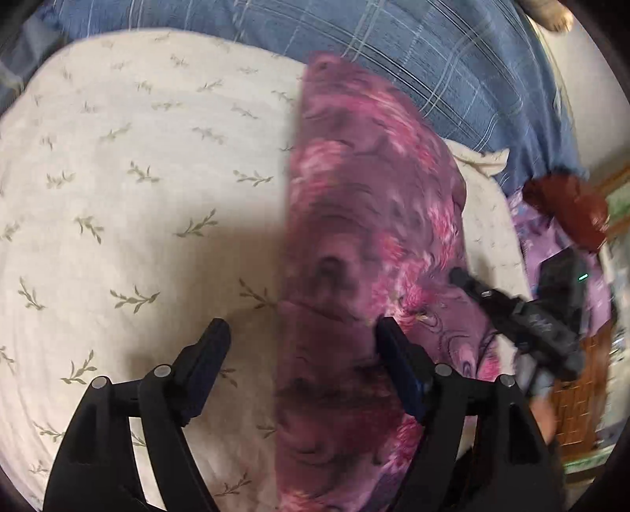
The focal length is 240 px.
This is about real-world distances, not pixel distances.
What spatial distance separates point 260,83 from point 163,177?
0.466ft

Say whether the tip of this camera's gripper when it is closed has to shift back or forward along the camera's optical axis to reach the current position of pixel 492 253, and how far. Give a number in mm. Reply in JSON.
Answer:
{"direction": "forward", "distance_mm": 156}

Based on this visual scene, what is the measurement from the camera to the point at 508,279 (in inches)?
11.86

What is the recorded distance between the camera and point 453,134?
1.115 feet

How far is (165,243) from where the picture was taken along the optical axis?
0.107 m

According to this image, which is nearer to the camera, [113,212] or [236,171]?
[113,212]

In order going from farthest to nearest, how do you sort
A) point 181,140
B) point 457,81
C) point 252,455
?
point 457,81 > point 181,140 > point 252,455

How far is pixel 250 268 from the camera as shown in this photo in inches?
4.96

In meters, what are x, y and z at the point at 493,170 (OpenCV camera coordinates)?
(0.366, -0.174, 0.347)

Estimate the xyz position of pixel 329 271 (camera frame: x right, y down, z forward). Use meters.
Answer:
(0.010, 0.005, 0.103)

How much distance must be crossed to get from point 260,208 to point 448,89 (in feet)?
1.232

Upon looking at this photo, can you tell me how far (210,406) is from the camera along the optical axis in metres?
0.094

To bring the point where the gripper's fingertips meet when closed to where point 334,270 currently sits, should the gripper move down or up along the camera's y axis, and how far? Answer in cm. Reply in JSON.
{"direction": "up", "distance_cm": 3.0}

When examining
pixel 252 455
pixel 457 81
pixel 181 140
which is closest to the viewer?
pixel 252 455

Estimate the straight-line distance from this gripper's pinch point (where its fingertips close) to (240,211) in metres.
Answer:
0.073

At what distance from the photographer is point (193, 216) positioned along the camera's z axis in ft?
0.391

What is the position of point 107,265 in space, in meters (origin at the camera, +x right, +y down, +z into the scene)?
(-0.097, 0.003, 0.089)

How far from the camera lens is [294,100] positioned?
0.196 meters

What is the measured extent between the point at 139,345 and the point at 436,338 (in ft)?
0.487

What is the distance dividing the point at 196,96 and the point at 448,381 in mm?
230

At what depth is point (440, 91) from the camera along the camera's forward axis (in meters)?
0.274

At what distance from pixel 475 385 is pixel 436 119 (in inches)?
16.42

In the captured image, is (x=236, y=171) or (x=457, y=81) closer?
(x=236, y=171)

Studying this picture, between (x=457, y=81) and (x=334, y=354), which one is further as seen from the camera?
(x=457, y=81)

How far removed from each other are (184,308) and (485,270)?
336 mm

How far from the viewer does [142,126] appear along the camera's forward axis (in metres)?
0.116

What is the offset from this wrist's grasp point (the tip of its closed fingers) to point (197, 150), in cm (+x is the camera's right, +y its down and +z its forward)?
(-6.9, -10.4, 0.1)
